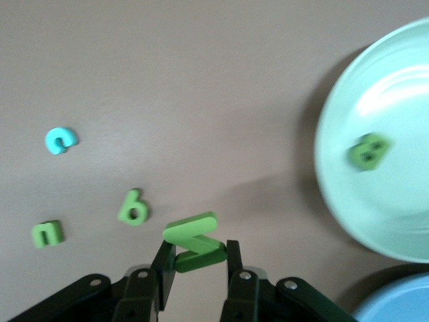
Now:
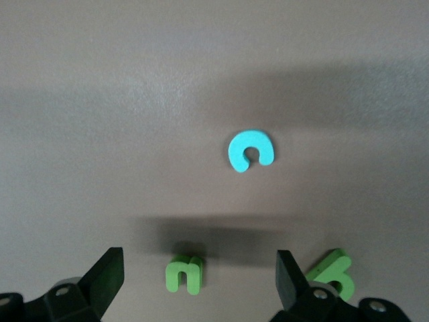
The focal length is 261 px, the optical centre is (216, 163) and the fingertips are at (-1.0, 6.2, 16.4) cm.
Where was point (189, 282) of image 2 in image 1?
[49, 237]
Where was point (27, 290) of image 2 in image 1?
out of view
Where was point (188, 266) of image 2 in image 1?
[45, 226]
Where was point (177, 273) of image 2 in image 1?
[39, 232]
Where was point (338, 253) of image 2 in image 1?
[131, 190]
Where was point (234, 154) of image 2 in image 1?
[49, 144]
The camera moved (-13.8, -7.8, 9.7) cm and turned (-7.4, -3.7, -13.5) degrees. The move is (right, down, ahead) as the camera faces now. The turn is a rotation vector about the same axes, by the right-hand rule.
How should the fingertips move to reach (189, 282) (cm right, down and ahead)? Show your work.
Same point in image 1: (49, 237)
Lens distortion: small
Without the rotation = (49, 237) rotated by (7.4, 3.7, 13.5) degrees = (66, 163)
Disparity in x = 66 - 189 = -123 px
Pixels from centre = 66 - 216 = -150 px
Depth = (focal length · move right - pixels from centre · move ahead) / disparity = (261 · (-13.8) - (-150) · 9.7) / (-123) = (-3601.8 - (-1455)) / (-123) = -2146.8 / (-123) = 17.5 cm
Right of the camera = (x - centre x) · depth / focal length = (189 - 216) · 17.5 / 261 = -1.8 cm
Down from the camera = (y - centre y) · depth / focal length = (282 - 163) · 17.5 / 261 = 8.0 cm
From the fingertips = (right, down, depth) - fingertips = (-1.8, 8.0, 17.5) - (-1.0, 6.2, 16.4) = (-0.8, 1.8, 1.1) cm
Between the fingers? maybe
